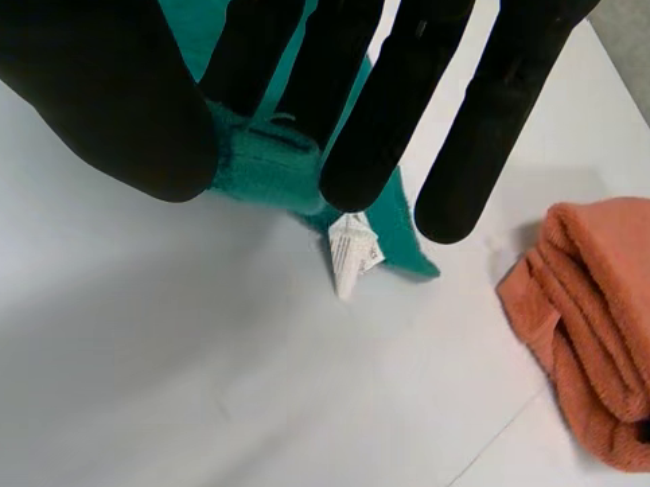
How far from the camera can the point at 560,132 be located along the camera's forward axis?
54.9 cm

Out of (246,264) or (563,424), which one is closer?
(246,264)

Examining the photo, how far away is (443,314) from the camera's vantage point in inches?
15.13

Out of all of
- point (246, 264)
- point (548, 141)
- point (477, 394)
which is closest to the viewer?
point (246, 264)

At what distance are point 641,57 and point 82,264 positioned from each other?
68.4 centimetres

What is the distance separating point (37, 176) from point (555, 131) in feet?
1.57

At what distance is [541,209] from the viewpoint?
488 millimetres

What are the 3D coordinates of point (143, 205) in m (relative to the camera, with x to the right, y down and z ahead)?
(-0.100, -0.021, 0.284)

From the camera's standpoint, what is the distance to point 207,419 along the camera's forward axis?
0.27 m

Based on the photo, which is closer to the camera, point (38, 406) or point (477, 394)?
point (38, 406)

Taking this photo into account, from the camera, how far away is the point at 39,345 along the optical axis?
23.9cm

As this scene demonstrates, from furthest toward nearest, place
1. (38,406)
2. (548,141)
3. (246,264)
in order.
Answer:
(548,141) → (246,264) → (38,406)

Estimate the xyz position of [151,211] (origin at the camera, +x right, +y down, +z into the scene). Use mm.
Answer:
(-96, -17, 286)

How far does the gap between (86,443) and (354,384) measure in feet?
0.51

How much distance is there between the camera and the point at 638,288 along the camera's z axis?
1.259 feet

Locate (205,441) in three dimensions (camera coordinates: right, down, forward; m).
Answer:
(-0.061, 0.101, 0.268)

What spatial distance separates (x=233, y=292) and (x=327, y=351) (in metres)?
0.07

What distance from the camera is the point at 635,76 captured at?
67.1cm

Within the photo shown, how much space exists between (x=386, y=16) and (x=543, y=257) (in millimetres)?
234

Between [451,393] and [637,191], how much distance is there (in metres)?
0.38

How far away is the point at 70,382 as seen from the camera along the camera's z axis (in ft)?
0.79

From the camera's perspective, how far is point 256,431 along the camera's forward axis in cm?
28.5

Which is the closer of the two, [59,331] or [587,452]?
[59,331]
